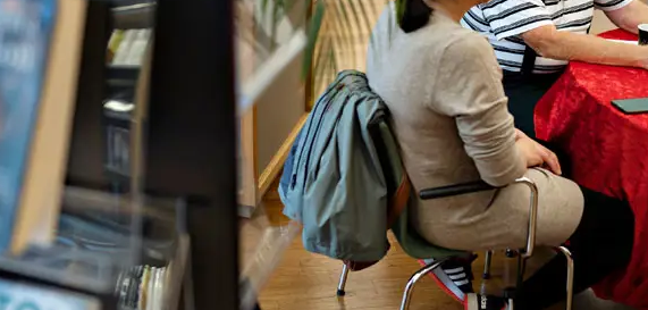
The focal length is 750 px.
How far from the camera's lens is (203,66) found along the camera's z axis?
0.71 metres

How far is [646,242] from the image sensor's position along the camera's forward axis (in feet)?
6.74

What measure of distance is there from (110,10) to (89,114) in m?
0.10

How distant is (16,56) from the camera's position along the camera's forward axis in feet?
1.95

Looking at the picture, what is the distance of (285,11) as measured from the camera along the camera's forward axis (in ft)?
3.04

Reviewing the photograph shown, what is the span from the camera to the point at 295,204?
1.85 meters

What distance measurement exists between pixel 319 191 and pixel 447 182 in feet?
1.02

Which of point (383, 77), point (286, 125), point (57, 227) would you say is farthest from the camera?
point (286, 125)

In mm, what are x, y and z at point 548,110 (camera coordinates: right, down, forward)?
(696, -140, 2374)

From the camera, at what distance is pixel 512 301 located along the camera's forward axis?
6.92ft

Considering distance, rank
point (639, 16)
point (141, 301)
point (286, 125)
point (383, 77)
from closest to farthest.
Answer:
point (141, 301)
point (383, 77)
point (639, 16)
point (286, 125)

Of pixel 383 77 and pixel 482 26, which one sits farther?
pixel 482 26

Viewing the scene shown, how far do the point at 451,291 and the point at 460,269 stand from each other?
7cm

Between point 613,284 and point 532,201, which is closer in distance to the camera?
point 532,201

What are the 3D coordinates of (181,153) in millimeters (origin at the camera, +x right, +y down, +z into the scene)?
(-143, -1, 746)

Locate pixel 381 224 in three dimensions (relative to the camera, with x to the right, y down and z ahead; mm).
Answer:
(135, 161, 1794)

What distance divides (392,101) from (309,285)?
3.46ft

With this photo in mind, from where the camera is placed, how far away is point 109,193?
2.33 feet

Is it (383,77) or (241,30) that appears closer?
(241,30)

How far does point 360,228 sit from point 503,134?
394 millimetres

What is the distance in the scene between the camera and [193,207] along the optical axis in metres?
0.77

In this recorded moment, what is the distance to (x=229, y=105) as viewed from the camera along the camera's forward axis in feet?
2.37

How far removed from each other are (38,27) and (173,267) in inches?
12.3
